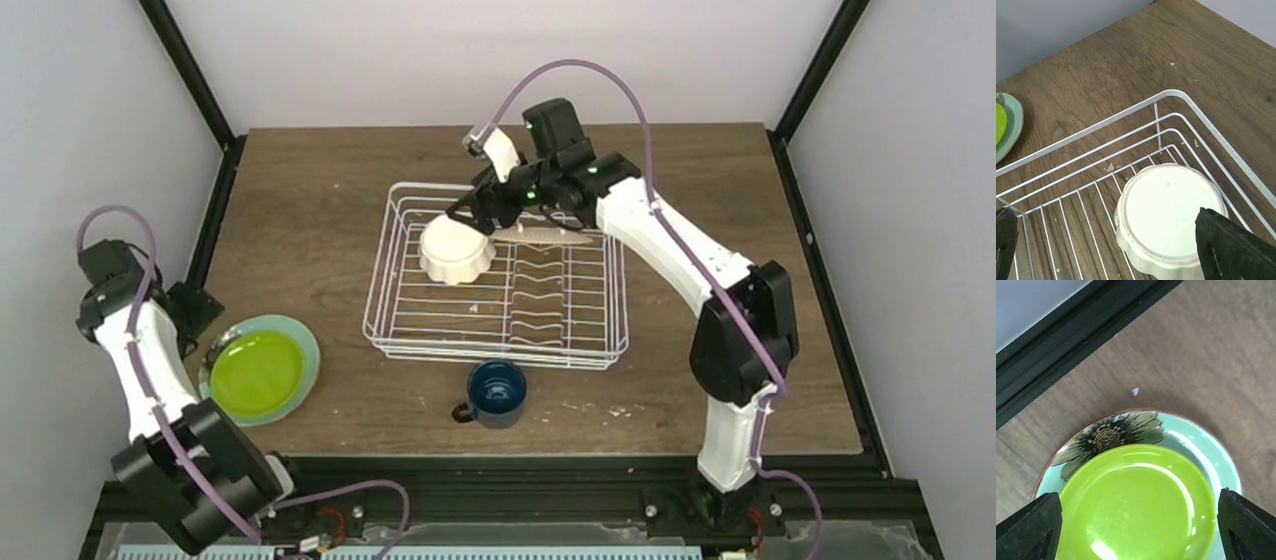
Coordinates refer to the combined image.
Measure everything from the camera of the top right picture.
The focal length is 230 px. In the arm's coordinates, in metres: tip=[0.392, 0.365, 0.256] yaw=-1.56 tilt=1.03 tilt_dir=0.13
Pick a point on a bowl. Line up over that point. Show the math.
Bowl: pixel (1171, 216)
Going straight down, the gripper lands at: (1138, 262)
Gap right in the image: about 0.040 m
Gap up in the image: about 0.045 m
Image right, in the arm's axes = (cos(yaw), sin(yaw)) = (cos(-1.56), sin(-1.56)) = (0.011, -1.000)
Image up, in the arm's axes = (-sin(yaw), cos(yaw)) = (1.000, 0.011)
Move = gap right * image right + gap up * image up = 0.040 * (0.011, -1.000) + 0.045 * (1.000, 0.011) = (0.045, -0.040) m
Target = tip + move = (0.392, 0.365) + (0.045, -0.040) = (0.437, 0.325) m
Length of the move = sqrt(0.045^2 + (-0.040)^2) = 0.060 m
Already lined up (within 0.02 m)? 0.060 >= 0.02, so no
